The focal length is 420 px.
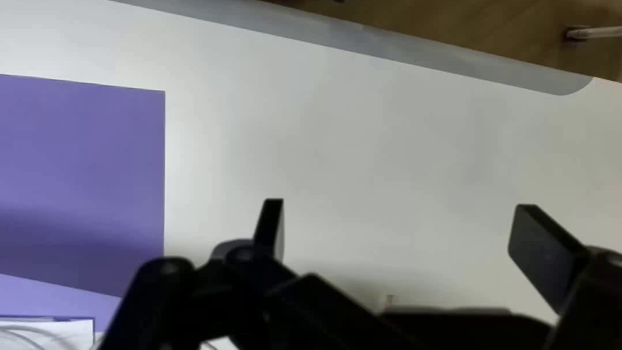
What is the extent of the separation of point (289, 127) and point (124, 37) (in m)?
0.211

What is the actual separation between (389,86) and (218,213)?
0.902 ft

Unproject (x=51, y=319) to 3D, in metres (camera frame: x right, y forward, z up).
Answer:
(-0.332, 0.551, -0.185)

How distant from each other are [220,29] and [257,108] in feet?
0.328

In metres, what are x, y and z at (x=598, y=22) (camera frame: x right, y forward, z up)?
(0.982, 1.416, 0.520)

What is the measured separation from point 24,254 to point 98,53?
26.2 cm

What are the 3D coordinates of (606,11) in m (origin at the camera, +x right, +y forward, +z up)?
(1.005, 1.409, 0.557)

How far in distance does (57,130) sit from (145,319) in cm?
47.8

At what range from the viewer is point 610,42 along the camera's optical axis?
1.444 meters

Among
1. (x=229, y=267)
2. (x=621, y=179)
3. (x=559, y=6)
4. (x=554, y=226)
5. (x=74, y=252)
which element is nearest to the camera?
(x=229, y=267)

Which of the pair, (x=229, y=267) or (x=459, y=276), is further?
(x=459, y=276)

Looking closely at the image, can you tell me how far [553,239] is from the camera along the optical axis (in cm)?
13.1

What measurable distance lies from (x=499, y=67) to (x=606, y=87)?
0.565 ft

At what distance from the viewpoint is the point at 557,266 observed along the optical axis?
129 mm

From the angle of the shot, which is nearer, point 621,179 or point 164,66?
point 164,66

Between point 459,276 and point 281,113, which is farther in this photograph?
point 459,276

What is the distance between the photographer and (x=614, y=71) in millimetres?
1479

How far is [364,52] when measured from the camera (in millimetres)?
521

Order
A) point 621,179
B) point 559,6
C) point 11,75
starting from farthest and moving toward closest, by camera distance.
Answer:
1. point 559,6
2. point 621,179
3. point 11,75

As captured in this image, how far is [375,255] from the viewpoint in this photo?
0.610 metres

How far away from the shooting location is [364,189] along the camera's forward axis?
57.6cm

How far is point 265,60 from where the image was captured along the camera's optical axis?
50.4 cm

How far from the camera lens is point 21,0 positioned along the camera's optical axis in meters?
0.444
